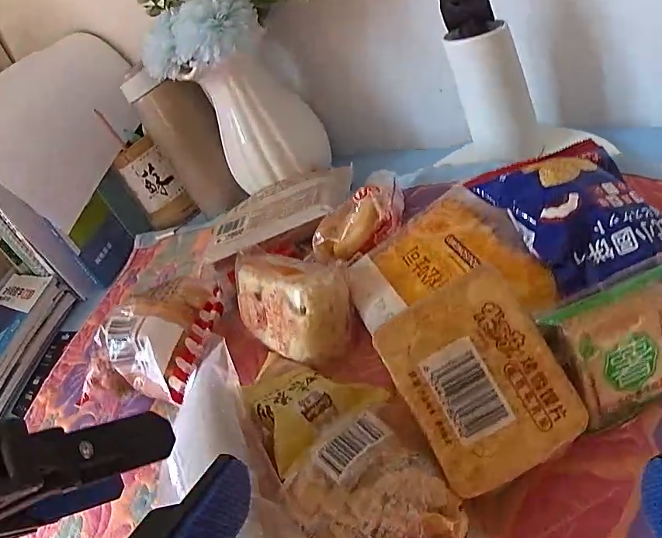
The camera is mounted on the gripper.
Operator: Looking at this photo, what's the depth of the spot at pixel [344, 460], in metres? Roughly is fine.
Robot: 0.16 metres
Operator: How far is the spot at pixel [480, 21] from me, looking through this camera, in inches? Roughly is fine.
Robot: 11 inches
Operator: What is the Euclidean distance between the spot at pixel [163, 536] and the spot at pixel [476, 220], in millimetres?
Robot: 214 millimetres
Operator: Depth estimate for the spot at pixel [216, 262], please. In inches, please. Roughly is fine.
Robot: 15 inches
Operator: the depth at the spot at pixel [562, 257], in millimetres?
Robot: 190 millimetres
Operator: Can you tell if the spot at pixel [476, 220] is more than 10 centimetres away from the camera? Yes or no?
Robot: Yes
